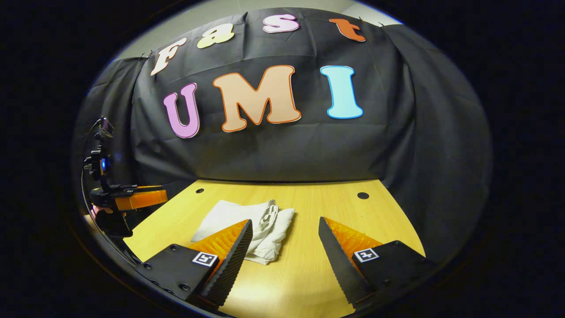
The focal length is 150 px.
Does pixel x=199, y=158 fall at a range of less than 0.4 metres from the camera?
nope

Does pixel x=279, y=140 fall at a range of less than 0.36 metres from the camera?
nope

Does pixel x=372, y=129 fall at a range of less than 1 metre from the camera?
yep

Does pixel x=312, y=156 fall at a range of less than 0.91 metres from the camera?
yep

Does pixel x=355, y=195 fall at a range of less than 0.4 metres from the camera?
nope

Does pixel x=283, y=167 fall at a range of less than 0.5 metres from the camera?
nope

